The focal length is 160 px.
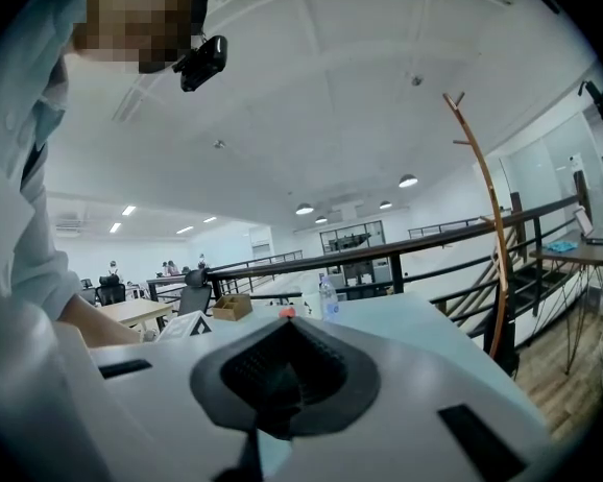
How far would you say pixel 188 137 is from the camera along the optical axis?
2207 mm

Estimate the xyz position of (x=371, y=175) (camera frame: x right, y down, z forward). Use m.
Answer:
(2.509, -2.297, 5.100)

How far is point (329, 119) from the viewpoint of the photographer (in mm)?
2748

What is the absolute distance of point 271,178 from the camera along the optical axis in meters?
4.515

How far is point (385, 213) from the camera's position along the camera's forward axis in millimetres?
6469

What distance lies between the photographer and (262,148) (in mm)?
3229

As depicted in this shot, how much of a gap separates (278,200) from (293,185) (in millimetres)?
866

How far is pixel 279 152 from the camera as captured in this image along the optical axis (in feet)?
11.484

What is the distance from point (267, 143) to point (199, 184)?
1710mm

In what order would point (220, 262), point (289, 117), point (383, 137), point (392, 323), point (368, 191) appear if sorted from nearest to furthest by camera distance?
point (392, 323) → point (289, 117) → point (383, 137) → point (220, 262) → point (368, 191)

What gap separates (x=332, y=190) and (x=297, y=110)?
3625 millimetres

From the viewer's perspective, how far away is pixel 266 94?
1943mm

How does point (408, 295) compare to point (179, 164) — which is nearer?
point (408, 295)

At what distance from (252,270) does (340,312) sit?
27.57 inches

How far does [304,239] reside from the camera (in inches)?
259.04

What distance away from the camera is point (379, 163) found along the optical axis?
14.518ft

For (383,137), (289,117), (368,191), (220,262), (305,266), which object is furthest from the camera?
(368,191)

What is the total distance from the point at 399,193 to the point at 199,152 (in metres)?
7.155

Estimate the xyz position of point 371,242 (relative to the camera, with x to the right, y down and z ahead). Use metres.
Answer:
(3.073, 0.072, 6.575)

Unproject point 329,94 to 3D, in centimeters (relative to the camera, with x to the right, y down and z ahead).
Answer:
(51.8, -256.7, 214.2)

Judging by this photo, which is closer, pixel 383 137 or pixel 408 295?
pixel 408 295

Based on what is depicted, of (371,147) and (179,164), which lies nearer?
(179,164)

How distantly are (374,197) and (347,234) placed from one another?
6.316 ft
